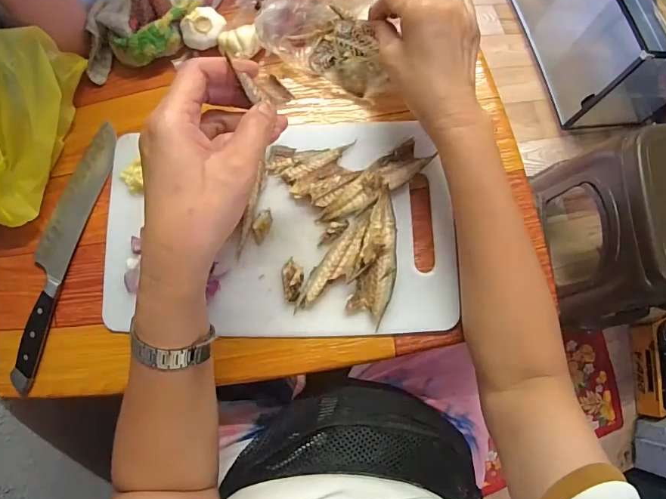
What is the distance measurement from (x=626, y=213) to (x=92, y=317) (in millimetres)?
805

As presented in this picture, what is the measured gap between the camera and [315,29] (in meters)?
0.444

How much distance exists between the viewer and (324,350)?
405 mm

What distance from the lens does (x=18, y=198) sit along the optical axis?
380mm

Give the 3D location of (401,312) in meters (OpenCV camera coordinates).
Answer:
(0.059, 0.056, 0.401)

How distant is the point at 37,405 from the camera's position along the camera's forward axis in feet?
1.676

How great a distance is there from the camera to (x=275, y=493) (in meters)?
0.332

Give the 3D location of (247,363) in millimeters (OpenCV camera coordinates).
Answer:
(-75, 104, 408)

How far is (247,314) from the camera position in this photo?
40.5 centimetres

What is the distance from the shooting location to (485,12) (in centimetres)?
127.0

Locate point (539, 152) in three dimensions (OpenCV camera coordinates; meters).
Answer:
(0.580, -0.253, 1.190)

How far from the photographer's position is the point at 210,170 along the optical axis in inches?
10.09

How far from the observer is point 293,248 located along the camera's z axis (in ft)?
1.347

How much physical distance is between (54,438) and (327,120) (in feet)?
1.876

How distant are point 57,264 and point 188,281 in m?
0.223
